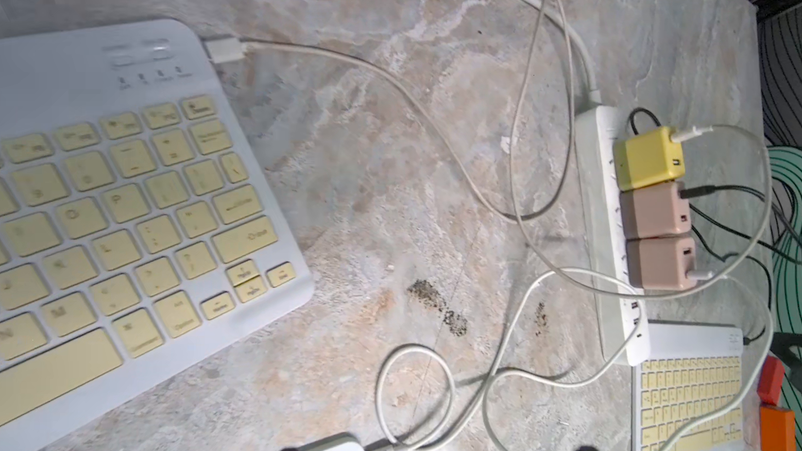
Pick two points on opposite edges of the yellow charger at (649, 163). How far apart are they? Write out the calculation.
Real span ≈ 4.4 cm
Opposite edges: (642, 133), (654, 185)
Span in the image = sqrt((654 - 642)^2 + (185 - 133)^2) = 53 px
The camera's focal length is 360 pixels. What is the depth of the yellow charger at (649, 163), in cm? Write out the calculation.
Depth = focal length * real span / span in the image = 360 * 4.4 / 53 = 29.9 cm
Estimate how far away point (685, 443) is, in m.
0.397
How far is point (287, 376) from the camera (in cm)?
20.6
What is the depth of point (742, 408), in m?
0.481
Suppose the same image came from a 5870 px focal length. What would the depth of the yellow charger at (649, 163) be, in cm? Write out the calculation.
Depth = focal length * real span / span in the image = 5870 * 4.4 / 53 = 487.3 cm
